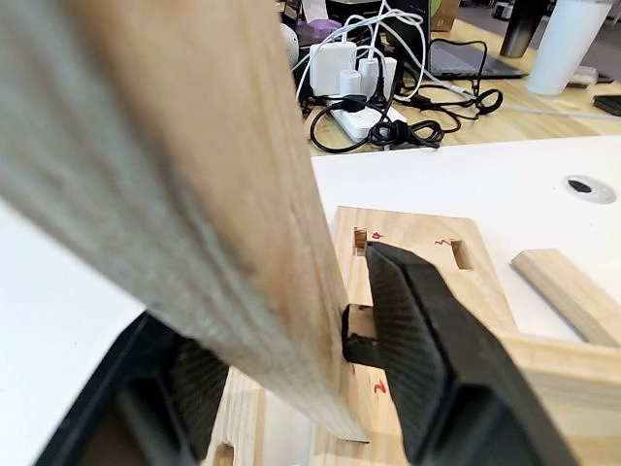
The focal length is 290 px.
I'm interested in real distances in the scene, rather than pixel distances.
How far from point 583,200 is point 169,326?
467 millimetres

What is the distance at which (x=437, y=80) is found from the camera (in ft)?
2.057

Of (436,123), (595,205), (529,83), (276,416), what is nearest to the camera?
(276,416)

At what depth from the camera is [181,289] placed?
0.052 m

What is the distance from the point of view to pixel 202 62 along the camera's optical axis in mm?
39

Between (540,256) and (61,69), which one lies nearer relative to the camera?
(61,69)

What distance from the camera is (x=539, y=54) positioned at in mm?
565

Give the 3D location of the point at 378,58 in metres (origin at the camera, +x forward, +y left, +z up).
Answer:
(0.451, -0.108, 0.278)

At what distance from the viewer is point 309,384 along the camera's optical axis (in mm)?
81

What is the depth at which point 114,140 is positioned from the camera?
0.107ft

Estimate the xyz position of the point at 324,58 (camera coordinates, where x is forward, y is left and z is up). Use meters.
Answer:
(0.470, -0.026, 0.289)

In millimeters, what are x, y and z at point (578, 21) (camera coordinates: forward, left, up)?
(499, -473, 382)

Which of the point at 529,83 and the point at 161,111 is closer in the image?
the point at 161,111

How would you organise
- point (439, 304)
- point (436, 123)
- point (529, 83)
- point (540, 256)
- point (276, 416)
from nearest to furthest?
point (439, 304) → point (276, 416) → point (540, 256) → point (436, 123) → point (529, 83)

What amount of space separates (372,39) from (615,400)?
0.518 metres

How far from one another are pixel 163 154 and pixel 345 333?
79 millimetres

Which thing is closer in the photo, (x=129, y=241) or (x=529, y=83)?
(x=129, y=241)

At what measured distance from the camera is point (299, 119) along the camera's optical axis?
0.081 metres

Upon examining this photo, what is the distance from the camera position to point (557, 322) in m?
0.243

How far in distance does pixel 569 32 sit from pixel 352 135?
460 mm

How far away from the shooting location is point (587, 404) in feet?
0.333

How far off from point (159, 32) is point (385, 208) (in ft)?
1.065

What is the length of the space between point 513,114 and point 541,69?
0.134 metres
